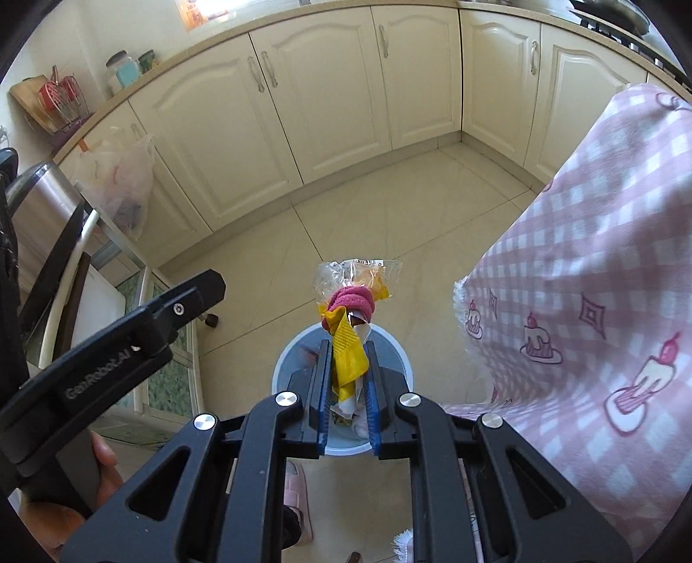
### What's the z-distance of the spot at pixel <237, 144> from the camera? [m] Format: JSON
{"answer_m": 0.793}

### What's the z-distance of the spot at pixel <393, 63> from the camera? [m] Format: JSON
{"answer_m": 0.751}

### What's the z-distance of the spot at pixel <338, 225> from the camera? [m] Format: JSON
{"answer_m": 0.996}

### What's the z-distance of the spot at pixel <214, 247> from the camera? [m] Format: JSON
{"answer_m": 1.074}

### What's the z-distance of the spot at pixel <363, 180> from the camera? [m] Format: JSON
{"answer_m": 1.122}

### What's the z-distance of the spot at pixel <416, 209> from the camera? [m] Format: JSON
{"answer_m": 0.966}

